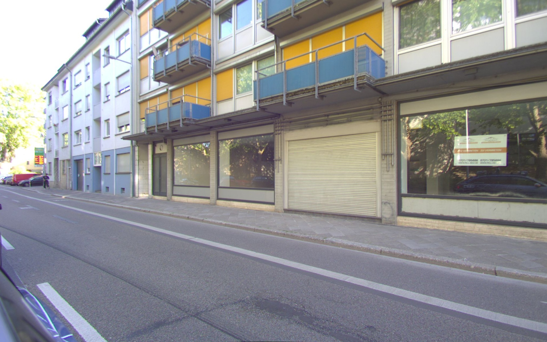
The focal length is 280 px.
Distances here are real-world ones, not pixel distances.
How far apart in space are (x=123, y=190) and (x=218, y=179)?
10969 mm

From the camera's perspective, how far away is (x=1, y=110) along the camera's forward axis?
240ft

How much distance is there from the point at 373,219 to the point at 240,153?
41.8 ft

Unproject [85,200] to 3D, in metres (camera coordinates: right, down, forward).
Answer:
(-12.07, 1.96, 18.62)

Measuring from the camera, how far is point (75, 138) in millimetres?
28558

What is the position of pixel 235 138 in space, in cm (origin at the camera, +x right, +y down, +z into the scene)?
(-147, -131, 1229)

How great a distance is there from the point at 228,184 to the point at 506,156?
33.7 feet

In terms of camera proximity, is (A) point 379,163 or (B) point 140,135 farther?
(B) point 140,135

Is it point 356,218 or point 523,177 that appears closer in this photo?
point 356,218

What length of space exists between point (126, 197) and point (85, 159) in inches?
401

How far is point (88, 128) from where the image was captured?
2567 centimetres

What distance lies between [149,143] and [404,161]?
577 inches

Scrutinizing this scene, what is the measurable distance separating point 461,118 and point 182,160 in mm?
13304

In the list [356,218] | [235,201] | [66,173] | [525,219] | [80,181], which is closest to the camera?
[525,219]

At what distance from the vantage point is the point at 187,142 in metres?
14.8

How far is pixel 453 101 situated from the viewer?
22.8 ft

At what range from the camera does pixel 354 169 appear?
342 inches

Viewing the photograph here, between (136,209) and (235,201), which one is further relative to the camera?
(136,209)

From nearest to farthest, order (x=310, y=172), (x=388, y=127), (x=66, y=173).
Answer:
1. (x=388, y=127)
2. (x=310, y=172)
3. (x=66, y=173)

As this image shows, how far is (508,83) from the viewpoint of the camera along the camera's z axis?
20.6 ft

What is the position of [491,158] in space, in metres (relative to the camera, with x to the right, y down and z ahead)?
(5.11, -0.25, 6.54)

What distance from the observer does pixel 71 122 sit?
94.8ft

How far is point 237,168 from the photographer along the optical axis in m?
19.4
